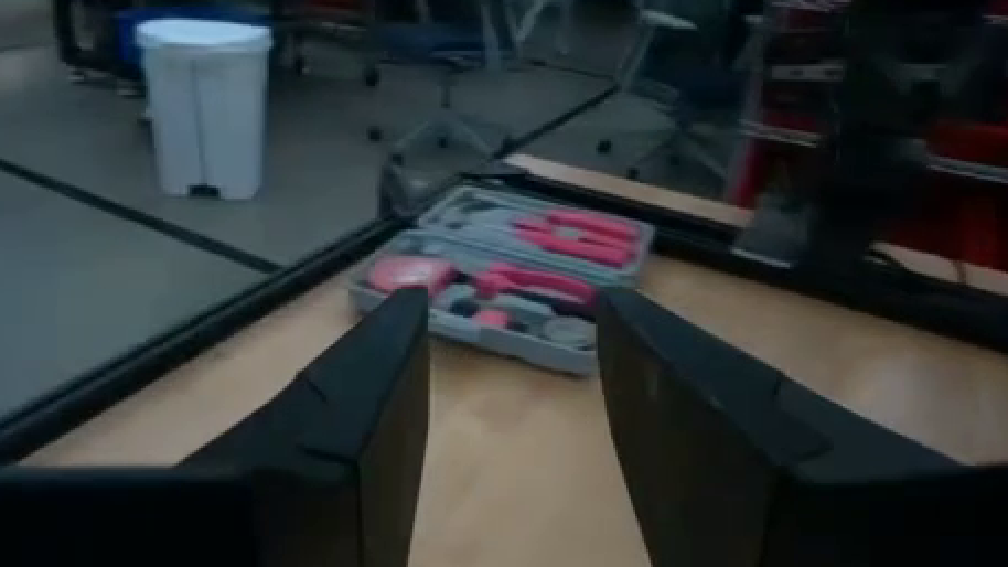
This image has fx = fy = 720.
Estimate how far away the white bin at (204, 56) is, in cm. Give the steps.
Physical size ~ 61.4 cm
Edges: (194, 186), (205, 21)
Size in the image = sqrt((205 - 194)**2 + (186 - 21)**2) = 165 px
Depth = focal length * physical size / size in the image = 720 * 61.4 / 165 = 267.9 cm
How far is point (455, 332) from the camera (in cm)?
49.4
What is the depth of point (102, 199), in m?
2.623
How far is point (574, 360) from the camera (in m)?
0.485
